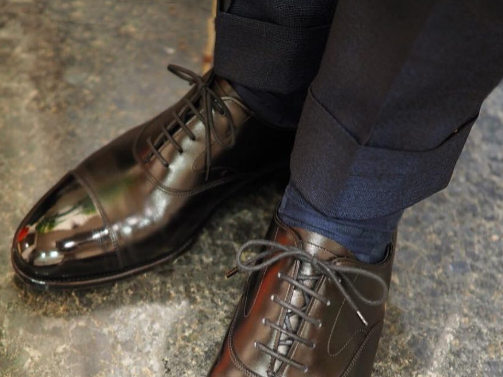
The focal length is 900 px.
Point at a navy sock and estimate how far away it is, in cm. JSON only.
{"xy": [341, 229], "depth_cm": 59.7}
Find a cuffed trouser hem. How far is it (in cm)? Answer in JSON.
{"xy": [365, 168], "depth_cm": 54.2}
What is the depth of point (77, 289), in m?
0.671
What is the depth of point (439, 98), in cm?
50.7
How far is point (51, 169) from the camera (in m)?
0.759
